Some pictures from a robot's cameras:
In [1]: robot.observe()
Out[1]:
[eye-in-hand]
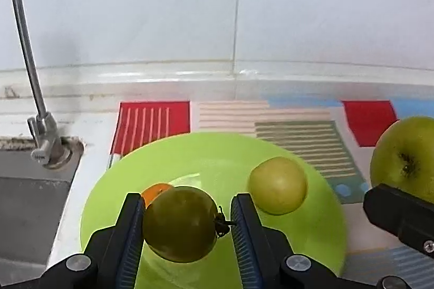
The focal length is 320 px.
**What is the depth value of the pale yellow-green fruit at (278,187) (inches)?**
9.8 inches.

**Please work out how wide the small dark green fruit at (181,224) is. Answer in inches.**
1.1 inches.

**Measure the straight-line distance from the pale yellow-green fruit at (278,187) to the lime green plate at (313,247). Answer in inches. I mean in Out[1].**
2.3 inches.

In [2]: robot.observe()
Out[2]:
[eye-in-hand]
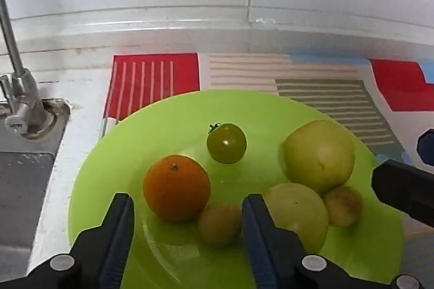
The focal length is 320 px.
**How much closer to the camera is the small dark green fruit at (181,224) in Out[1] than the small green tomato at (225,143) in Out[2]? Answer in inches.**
4.7 inches.

